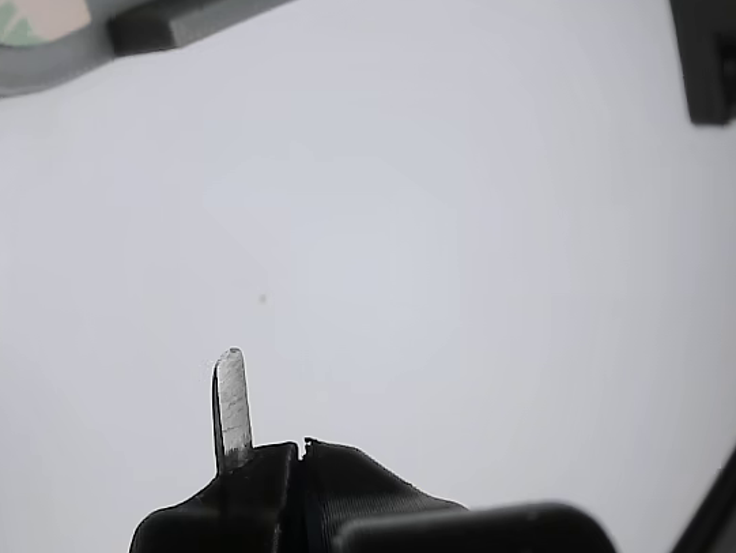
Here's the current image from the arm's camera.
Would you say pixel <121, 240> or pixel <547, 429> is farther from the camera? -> Pixel <547, 429>
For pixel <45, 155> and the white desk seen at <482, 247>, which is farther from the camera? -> The white desk seen at <482, 247>
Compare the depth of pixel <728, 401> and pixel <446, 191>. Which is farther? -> Pixel <728, 401>
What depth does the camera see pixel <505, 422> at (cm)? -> About 39 cm
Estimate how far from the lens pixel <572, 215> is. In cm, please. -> About 41 cm
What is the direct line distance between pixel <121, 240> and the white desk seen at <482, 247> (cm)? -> About 16 cm
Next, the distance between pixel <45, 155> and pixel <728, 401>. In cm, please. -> About 51 cm
